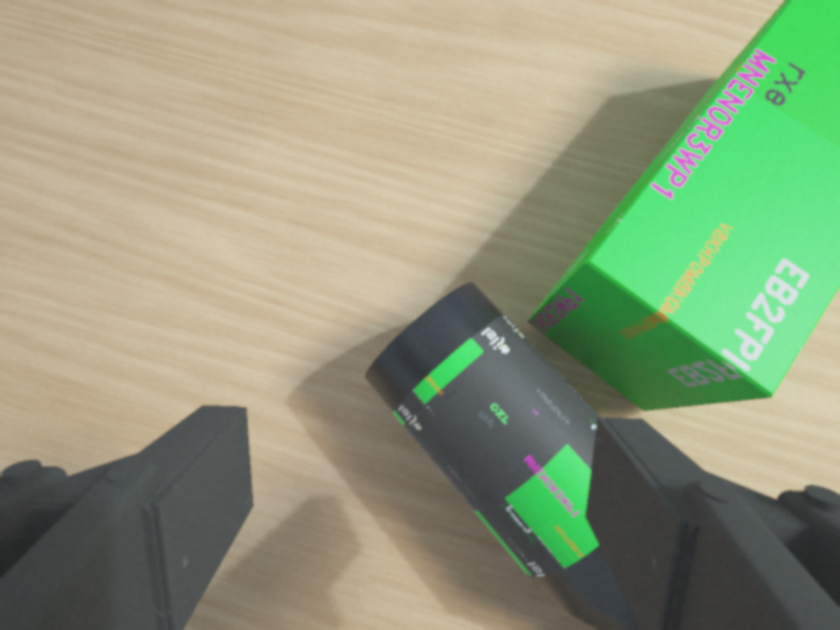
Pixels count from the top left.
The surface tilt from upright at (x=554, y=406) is 62 deg.
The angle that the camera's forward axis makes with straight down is 15 deg.
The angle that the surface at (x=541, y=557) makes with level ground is 50 deg.
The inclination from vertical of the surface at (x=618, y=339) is 0 deg.
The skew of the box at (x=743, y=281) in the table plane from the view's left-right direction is 51 deg.
